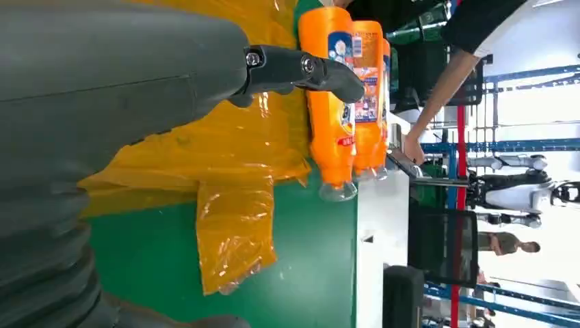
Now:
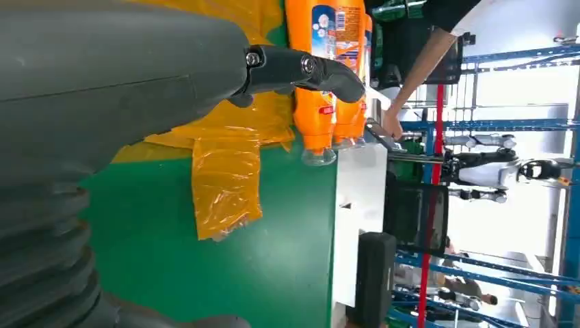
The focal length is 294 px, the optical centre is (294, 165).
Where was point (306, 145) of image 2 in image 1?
[324, 179]
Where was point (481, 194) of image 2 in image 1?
[512, 218]
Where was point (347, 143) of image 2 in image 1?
[368, 174]
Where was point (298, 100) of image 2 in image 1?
[315, 132]
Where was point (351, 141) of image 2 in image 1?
[373, 172]
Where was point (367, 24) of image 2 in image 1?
[385, 49]
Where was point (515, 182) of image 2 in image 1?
[549, 205]
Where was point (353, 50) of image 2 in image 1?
[371, 77]
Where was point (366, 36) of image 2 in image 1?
[385, 61]
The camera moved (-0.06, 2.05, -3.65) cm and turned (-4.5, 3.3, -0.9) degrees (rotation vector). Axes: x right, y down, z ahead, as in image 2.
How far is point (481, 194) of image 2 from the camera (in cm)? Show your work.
Match in image 1: (512, 218)
Lens distortion: small
Without the rotation = (512, 218) rotated by (4.5, -3.3, 0.9) degrees = (484, 196)
Disparity in x = 484 - 481 = 3 px, too small to triangulate
Depth by eye ≈ 227.4 cm
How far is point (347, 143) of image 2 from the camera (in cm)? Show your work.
Match in image 1: (368, 174)
Lens distortion: small
Without the rotation = (368, 174) rotated by (4.5, -3.3, 0.9) degrees = (350, 152)
Disparity in y = 152 - 143 = 9 px, too small to triangulate
Depth by eye ≈ 59.6 cm
